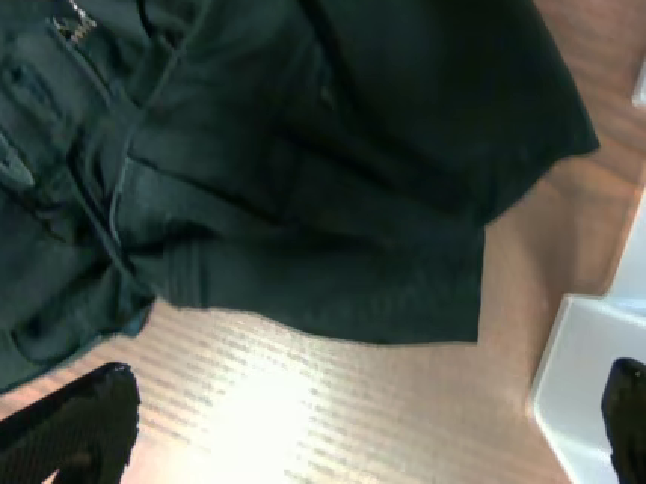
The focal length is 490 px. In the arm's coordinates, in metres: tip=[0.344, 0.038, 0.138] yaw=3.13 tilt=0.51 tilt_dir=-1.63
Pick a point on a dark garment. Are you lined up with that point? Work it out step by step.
Dark garment: at (246, 142)
Where the gripper would land: (349, 305)
Gap right in the image ~ -0.038 m
Gap up in the image ~ 0.063 m
Image right, in the arm's axes = (cos(yaw), sin(yaw)) = (cos(3.13), sin(3.13)) = (-1.000, 0.012)
Image up, in the arm's axes = (-sin(yaw), cos(yaw)) = (-0.012, -1.000)
Move = gap right * image right + gap up * image up = -0.038 * (-1.000, 0.012) + 0.063 * (-0.012, -1.000) = (0.037, -0.063) m
Target = tip + move = (0.344, 0.038) + (0.037, -0.063) = (0.381, -0.025) m
Distance to move = sqrt(0.037**2 + (-0.063)**2) = 0.073 m
Lined up (within 0.02 m)? 0.073 >= 0.02, so no
